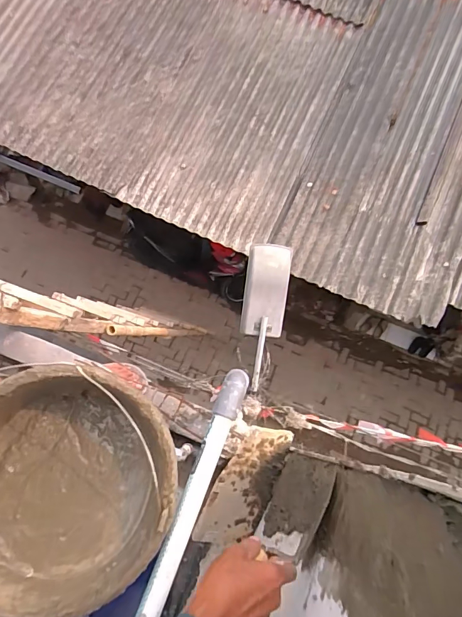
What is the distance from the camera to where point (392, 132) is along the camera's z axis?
7.774ft

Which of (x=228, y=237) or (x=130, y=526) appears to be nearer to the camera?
(x=130, y=526)

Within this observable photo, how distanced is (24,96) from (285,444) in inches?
95.49

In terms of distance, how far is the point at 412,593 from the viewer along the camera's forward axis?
320mm

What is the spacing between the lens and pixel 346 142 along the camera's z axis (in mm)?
2360

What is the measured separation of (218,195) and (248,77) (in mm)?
790

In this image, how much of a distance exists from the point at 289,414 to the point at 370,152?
1694 mm

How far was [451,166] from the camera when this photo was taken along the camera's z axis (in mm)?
2276

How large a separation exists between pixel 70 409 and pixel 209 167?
2.064 meters

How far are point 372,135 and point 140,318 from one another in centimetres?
173.0

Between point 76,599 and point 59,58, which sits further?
point 59,58

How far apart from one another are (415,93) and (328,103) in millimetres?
509

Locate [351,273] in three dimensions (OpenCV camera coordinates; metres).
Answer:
(0.672, -0.197, 2.221)

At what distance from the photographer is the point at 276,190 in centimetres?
229.7

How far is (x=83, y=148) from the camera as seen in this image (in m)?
2.319

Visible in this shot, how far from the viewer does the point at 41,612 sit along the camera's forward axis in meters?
0.410

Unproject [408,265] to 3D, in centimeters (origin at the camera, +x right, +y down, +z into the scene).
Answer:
(98.7, -23.9, 222.1)

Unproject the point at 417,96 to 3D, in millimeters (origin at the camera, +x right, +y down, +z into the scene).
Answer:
(1120, -1270, 2394)

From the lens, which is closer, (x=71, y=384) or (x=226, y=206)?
(x=71, y=384)

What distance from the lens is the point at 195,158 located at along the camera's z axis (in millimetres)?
2317

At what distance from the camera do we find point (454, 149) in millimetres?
2282
